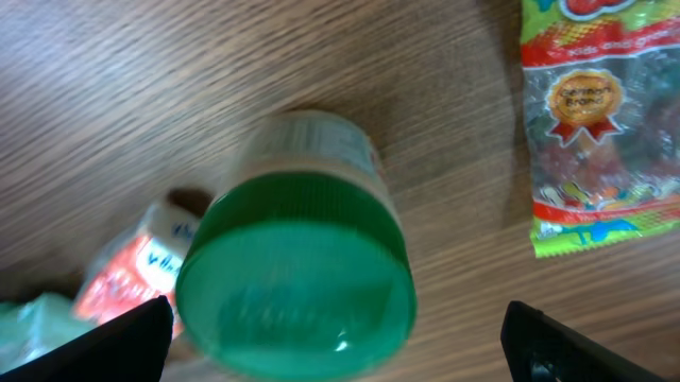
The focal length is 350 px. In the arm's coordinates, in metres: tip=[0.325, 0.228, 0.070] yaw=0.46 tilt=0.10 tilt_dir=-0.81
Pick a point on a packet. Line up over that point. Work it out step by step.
Packet: at (600, 44)
Going straight down, the gripper lands at: (336, 316)
Error right in the picture ≈ 0.095 m
Error up in the picture ≈ 0.061 m
Picture right, in the arm's axes = (cos(yaw), sin(yaw)) = (cos(0.46), sin(0.46)) = (0.896, 0.444)
Picture up, in the arm's axes = (-sin(yaw), cos(yaw)) = (-0.444, 0.896)
Move = error right × picture right + error up × picture up = 0.095 × (0.896, 0.444) + 0.061 × (-0.444, 0.896) = (0.058, 0.097) m
New position = tip + move = (0.325, 0.228) + (0.058, 0.097) = (0.383, 0.325) m
Length of the move = √(0.058² + 0.097²) = 0.113 m
Lined up before moving (within 0.02 m)? 0.113 ≥ 0.02, so no
